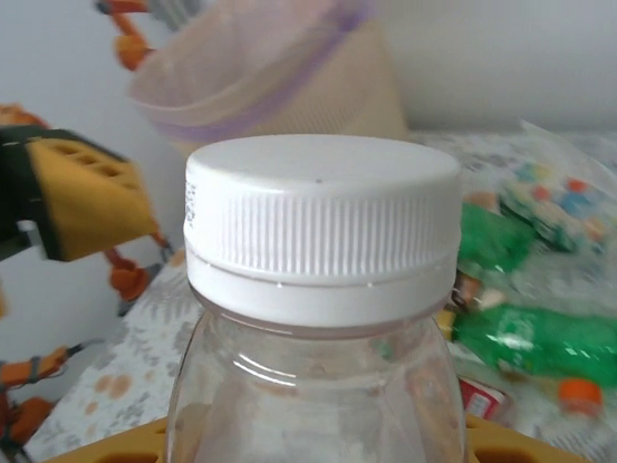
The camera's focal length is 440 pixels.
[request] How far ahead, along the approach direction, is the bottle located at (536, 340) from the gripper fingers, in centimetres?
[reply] 23.4 centimetres
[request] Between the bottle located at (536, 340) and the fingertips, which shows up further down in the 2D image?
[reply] The fingertips
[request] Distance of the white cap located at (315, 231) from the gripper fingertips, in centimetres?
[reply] 5.6 centimetres
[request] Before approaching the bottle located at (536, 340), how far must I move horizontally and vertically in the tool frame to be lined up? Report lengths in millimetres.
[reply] Right 190 millimetres and down 147 millimetres
